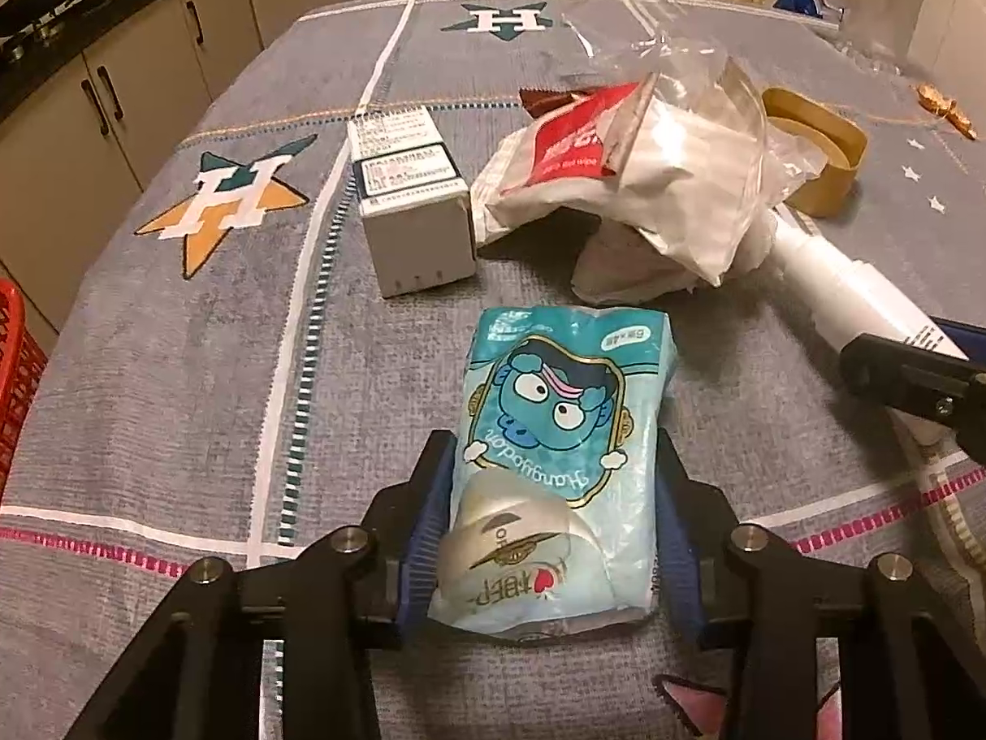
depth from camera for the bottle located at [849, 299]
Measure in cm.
The camera is 13.7 cm from the bottle located at [849, 299].
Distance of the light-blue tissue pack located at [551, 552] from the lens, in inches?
The light-blue tissue pack located at [551, 552] sits about 3.7 in away.
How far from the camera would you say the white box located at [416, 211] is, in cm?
It's 14.9 cm away.
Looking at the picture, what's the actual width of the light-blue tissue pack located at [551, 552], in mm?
43 mm
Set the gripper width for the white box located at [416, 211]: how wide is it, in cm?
It measures about 3.4 cm.
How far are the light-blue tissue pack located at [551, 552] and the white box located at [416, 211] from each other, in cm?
About 10.6 cm.
